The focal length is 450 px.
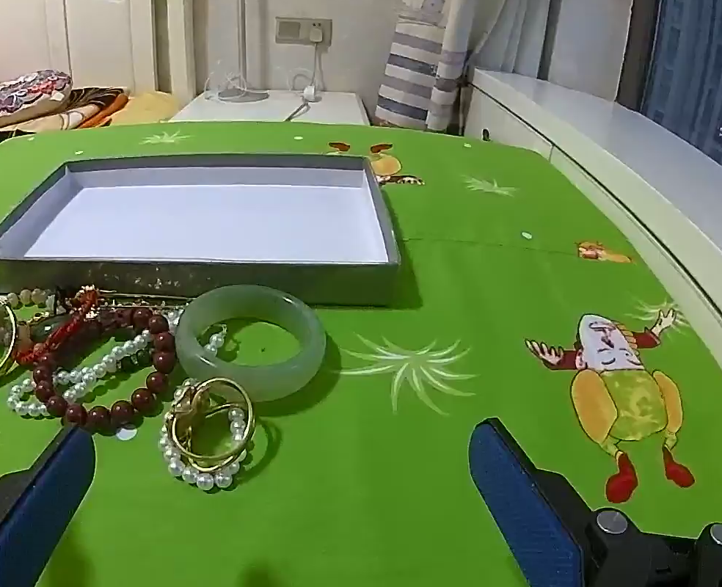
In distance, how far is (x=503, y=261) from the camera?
0.343 metres

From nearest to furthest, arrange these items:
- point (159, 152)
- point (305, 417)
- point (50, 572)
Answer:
point (50, 572) < point (305, 417) < point (159, 152)

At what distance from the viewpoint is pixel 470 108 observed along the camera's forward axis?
899 millimetres

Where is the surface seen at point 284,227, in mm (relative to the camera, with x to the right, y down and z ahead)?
(-58, -51, 341)

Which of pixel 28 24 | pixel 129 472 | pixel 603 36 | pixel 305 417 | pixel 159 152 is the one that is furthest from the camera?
pixel 28 24

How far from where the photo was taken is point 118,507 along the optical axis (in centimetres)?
15.6

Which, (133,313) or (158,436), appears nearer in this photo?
(158,436)

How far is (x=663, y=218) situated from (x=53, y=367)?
492 millimetres

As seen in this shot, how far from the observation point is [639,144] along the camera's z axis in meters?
0.534

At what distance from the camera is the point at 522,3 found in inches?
30.55

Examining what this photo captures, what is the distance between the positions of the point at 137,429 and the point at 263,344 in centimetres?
8.4

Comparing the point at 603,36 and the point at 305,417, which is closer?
the point at 305,417

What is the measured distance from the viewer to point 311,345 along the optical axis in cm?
22.6

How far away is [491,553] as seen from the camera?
16.4 cm

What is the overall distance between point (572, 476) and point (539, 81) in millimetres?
917

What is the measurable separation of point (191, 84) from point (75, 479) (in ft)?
4.808

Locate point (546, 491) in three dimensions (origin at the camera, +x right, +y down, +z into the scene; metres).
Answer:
(0.040, 0.040, 0.082)

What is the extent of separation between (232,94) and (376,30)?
0.495m

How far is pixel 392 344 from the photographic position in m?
0.258

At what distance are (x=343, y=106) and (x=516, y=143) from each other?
0.661 meters

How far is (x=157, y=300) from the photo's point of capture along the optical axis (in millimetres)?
258

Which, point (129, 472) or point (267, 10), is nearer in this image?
point (129, 472)

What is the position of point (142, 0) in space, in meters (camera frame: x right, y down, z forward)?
(-0.630, -0.925, 1.067)
